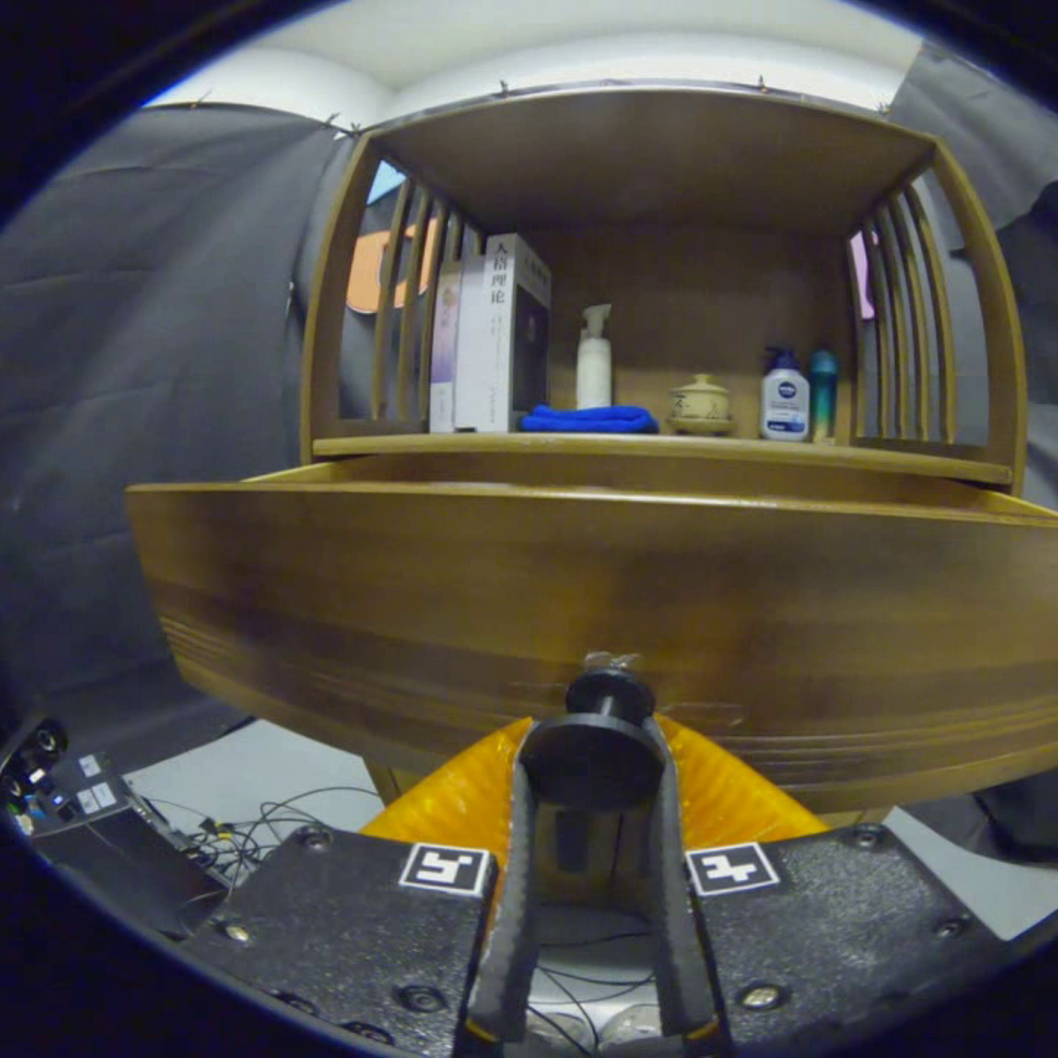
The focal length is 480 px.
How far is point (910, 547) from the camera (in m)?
0.12
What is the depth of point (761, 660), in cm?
13.5
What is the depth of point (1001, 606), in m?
0.12
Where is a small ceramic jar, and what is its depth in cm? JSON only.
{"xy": [700, 406], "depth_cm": 54.7}
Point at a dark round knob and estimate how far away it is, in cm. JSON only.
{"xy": [610, 691], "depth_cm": 12.9}
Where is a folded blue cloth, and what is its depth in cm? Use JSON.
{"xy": [588, 420], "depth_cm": 49.0}
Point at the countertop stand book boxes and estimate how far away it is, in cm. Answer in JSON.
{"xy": [492, 338], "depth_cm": 46.8}
